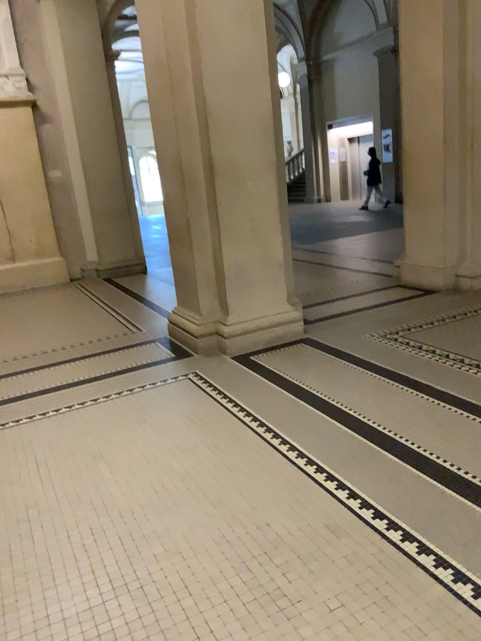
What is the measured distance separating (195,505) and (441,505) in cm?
100

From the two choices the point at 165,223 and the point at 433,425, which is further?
the point at 165,223

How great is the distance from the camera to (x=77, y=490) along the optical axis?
8.14 ft

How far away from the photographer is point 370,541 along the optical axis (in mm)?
1959

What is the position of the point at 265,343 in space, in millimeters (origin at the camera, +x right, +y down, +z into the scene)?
(191, 193, 4242)

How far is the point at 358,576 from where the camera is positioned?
5.91 ft

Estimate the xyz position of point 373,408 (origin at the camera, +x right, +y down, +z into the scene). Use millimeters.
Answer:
(733, 498, 2980)

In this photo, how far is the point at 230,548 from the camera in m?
2.00

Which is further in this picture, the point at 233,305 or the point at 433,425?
the point at 233,305

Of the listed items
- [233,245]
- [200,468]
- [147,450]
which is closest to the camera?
[200,468]

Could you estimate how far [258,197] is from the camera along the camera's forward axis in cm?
412

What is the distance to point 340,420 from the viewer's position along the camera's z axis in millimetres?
2879

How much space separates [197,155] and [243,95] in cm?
54

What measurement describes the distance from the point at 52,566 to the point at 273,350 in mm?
2401

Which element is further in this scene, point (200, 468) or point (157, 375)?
point (157, 375)

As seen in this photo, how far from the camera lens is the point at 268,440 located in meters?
2.75

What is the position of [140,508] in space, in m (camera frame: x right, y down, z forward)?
(-0.43, 0.81, 2.30)

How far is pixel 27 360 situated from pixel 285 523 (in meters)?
3.12

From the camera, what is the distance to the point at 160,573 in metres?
1.91

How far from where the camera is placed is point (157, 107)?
12.9 ft

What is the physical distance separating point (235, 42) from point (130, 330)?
2.58 metres

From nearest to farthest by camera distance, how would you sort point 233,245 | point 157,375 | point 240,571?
point 240,571, point 157,375, point 233,245

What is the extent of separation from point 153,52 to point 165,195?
1.02 metres
